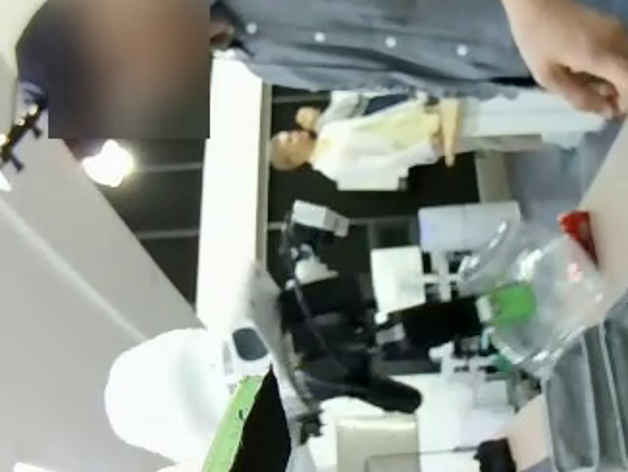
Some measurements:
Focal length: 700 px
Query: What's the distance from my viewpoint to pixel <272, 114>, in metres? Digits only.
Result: 7.444
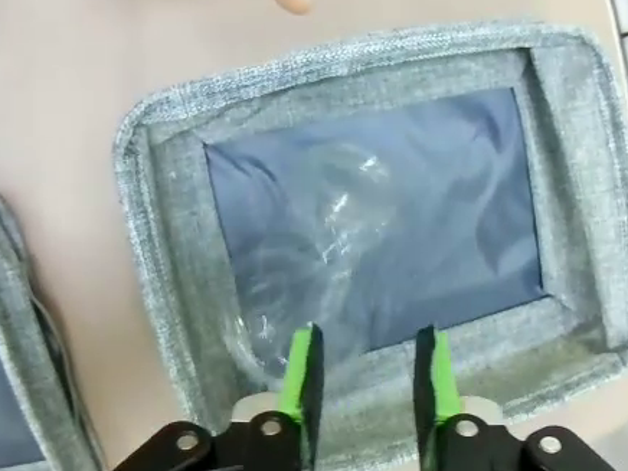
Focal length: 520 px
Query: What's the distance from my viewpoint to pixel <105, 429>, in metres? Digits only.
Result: 0.328
